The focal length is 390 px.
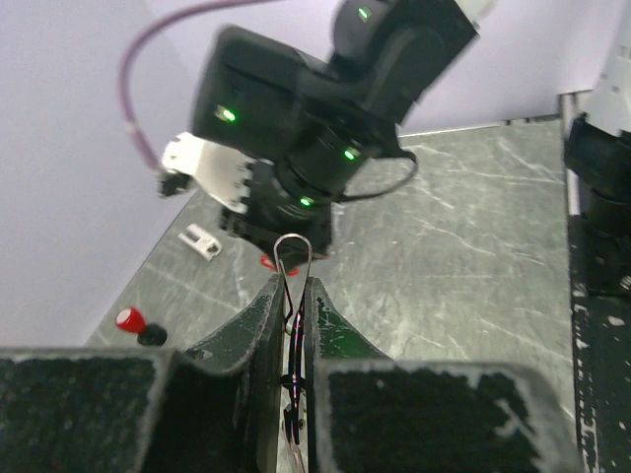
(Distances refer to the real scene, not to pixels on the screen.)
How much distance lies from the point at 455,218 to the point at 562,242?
0.441ft

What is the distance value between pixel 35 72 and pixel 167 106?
249mm

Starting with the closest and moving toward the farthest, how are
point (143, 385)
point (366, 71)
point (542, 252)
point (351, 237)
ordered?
1. point (143, 385)
2. point (366, 71)
3. point (542, 252)
4. point (351, 237)

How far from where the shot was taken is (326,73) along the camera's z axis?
23.7 cm

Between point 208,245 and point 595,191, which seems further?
point 208,245

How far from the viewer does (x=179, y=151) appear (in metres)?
0.304

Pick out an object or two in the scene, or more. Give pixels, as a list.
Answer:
- keyring (293,246)

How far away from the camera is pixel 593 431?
327 millimetres

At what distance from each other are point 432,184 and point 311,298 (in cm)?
53.5

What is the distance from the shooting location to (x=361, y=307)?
502 mm

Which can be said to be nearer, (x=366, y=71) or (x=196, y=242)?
(x=366, y=71)

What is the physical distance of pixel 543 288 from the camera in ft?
1.401

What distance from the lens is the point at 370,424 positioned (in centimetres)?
3.0

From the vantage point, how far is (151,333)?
58.1 centimetres

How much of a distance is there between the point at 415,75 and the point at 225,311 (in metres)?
0.465

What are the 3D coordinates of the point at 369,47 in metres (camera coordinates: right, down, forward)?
(0.031, -0.109, 0.218)

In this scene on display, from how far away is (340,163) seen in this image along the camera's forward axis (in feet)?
0.873

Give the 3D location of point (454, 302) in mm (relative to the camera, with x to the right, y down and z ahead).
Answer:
(166, 75, 457)
